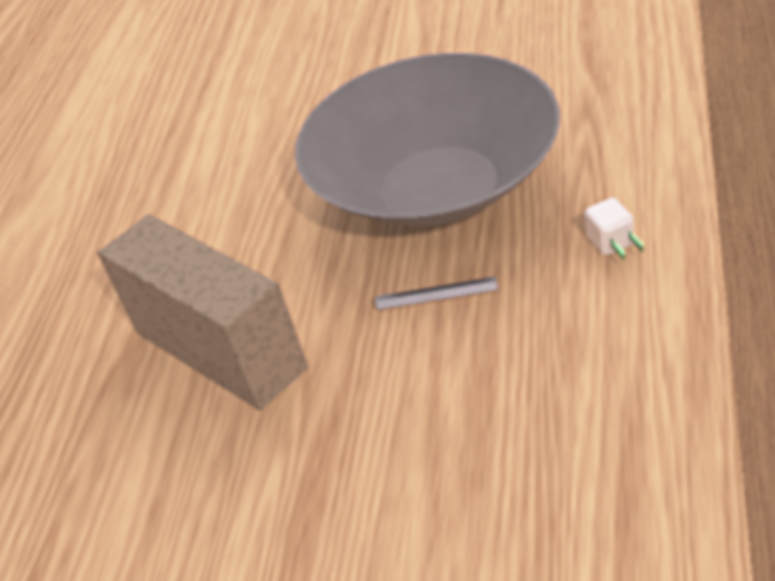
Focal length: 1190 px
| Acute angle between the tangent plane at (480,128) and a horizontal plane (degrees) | 42 |
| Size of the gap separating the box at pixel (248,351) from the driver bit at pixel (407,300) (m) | 0.055 |
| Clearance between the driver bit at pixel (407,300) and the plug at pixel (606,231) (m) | 0.065 |
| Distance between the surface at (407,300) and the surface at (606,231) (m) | 0.127 |
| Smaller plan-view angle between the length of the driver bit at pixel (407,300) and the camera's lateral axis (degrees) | 2 |
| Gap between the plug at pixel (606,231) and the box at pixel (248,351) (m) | 0.190 |
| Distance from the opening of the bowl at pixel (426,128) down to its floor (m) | 0.045 |
